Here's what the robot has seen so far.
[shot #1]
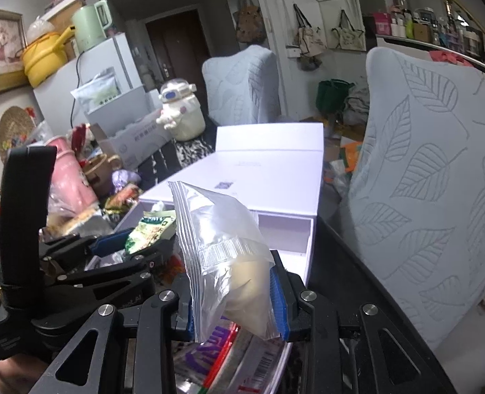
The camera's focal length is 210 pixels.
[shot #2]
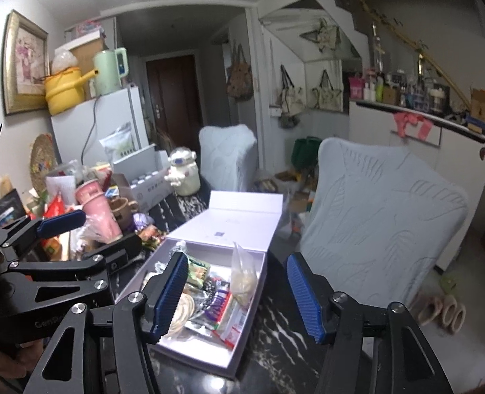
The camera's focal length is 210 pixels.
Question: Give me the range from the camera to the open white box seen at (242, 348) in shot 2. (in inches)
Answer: 9.7 inches

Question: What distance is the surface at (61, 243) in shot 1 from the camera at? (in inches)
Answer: 5.2 inches

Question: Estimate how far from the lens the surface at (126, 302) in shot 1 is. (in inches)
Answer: 3.6 inches

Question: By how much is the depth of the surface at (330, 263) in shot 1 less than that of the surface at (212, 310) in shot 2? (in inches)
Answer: 3.2 inches

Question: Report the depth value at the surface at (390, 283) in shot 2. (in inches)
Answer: 14.5 inches

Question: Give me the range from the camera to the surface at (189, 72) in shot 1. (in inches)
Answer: 120.8 inches

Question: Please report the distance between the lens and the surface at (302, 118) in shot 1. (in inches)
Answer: 74.8 inches

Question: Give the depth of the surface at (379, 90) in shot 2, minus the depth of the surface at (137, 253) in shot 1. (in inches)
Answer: 38.6 inches

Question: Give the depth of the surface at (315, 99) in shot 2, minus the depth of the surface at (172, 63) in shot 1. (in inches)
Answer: -31.5 inches

